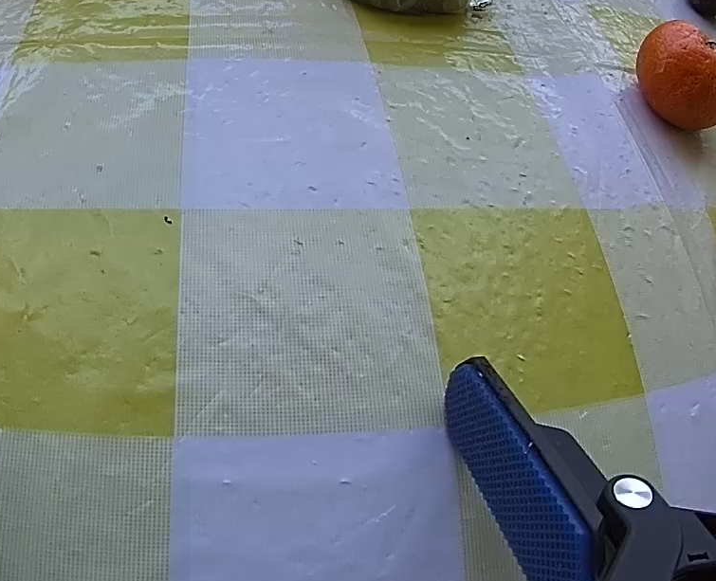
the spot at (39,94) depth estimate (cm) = 14.5
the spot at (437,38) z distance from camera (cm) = 19.2
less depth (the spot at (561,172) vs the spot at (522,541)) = spot at (522,541)
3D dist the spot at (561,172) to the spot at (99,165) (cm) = 13.5
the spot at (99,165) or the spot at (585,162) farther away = spot at (585,162)
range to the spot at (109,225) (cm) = 13.0
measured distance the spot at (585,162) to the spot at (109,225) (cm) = 14.3
